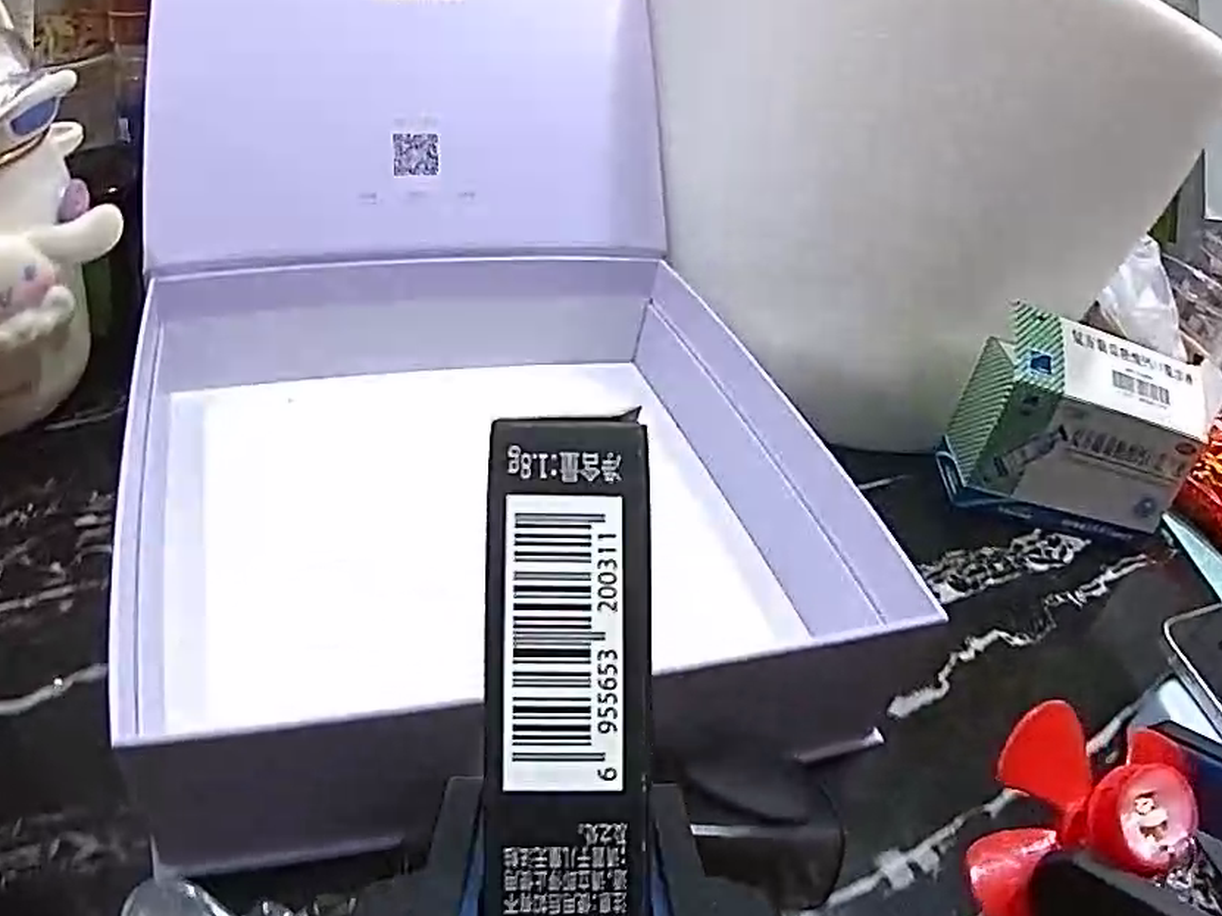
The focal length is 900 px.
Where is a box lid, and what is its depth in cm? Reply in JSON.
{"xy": [399, 9], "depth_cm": 32.8}
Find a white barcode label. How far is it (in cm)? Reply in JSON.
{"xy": [562, 546], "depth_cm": 9.8}
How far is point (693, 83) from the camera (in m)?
0.356
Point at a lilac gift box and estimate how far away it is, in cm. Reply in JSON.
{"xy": [399, 115], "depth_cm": 33.6}
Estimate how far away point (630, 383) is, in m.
0.407
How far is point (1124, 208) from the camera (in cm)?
30.8
